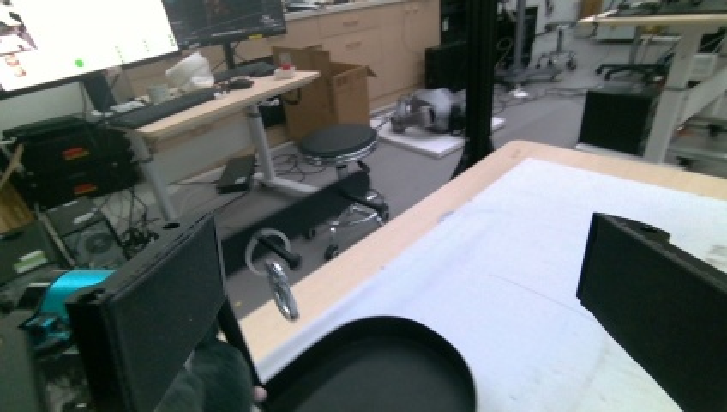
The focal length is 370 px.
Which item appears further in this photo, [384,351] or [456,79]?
[456,79]

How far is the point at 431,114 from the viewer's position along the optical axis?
2463 mm

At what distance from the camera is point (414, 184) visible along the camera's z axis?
6.774ft

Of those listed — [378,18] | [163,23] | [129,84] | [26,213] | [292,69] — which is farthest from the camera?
[378,18]

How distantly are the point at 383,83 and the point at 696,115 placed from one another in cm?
216.9

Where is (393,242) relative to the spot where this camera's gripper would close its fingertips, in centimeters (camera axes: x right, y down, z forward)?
(3.4, 4.7, 43.3)

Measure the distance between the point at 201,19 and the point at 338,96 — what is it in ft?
2.838

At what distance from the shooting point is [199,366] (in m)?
0.215

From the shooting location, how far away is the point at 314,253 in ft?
5.233

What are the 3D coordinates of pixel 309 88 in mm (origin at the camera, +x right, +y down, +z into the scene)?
(-341, -739, 2338)

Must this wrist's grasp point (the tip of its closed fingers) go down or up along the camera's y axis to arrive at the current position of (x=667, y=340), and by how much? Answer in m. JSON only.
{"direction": "down", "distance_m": 0.017}

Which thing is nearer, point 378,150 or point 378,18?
point 378,150

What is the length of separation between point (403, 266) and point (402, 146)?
2.106 m

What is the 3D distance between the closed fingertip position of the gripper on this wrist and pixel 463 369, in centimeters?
25.4

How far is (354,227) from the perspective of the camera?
1.708m

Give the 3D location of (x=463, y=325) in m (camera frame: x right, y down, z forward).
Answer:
(0.103, 0.123, 0.383)

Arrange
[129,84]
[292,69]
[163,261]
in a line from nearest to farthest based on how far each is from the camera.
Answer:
[163,261] < [292,69] < [129,84]

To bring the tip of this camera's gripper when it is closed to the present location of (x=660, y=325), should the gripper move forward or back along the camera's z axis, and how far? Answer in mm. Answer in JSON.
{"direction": "back", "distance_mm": 44}

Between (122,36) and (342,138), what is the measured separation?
34.60 inches

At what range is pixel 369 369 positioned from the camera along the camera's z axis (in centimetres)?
35.0

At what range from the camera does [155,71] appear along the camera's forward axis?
1.967 metres

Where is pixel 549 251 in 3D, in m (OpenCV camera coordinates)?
(0.234, 0.057, 0.467)

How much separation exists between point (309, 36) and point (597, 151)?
204.5 cm

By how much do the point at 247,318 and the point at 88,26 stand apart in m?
1.368

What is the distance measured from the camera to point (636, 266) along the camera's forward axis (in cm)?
7.5

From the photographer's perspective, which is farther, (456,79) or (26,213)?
(456,79)

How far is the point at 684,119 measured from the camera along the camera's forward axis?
1.775 meters
